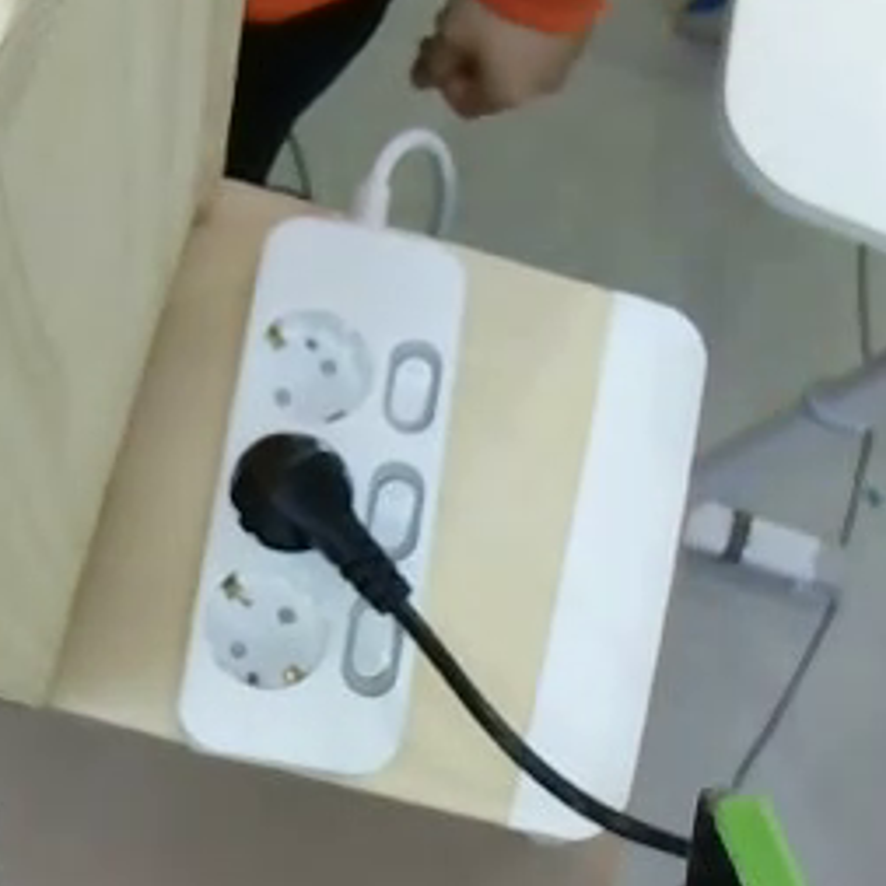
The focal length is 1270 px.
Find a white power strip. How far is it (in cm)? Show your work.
Location: (299, 677)
Endpoints: (284, 764), (373, 228)
Size in the image = √((373 − 284)² + (764 − 228)²) = 543 px
Actual size ≈ 17.8 cm
Depth = focal length × actual size ÷ size in the image = 1270 × 17.8 ÷ 543 = 41.6 cm
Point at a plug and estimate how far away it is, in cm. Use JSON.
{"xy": [292, 478], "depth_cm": 36.3}
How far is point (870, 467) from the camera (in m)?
1.50
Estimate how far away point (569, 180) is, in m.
1.54
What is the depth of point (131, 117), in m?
0.24
